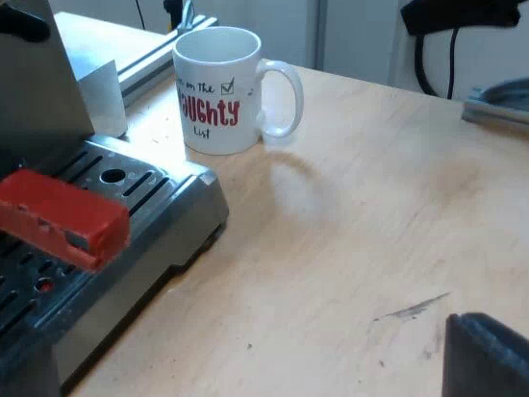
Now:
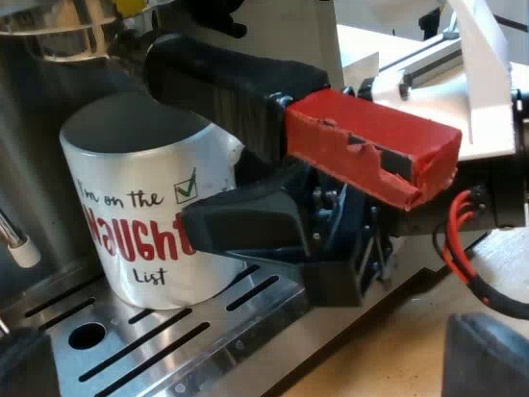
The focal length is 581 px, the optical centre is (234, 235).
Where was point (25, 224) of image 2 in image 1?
out of view
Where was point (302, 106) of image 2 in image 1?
[0, 190]
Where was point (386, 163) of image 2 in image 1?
[69, 240]
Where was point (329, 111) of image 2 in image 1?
[22, 195]
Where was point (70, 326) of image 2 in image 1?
out of view
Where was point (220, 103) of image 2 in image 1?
out of view
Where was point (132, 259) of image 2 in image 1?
out of view
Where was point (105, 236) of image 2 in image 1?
out of view
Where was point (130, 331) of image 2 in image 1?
out of view
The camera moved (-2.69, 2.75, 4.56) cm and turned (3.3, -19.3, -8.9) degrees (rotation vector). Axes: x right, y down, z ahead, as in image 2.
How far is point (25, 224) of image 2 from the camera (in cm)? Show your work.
Match in image 1: out of view, so can't triangulate
Depth by eye ≈ 31.9 cm
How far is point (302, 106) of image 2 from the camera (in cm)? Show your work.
Match in image 1: (0, 190)
Lens distortion: small
With the camera's turn undone = (0, 190) rotated by (-3.3, 19.3, 8.9) degrees = (213, 207)
Disparity in y = 207 − 106 = 101 px
Pixels from centre = 207 − 235 = -28 px
Depth = (focal length × move down − pixels from centre × move ahead) ÷ disparity = (581 × 2.75 − (-28) × 4.56) ÷ 101 = (1597.75 − (-127.68)) ÷ 101 = 1725.43 ÷ 101 = 17.1 cm
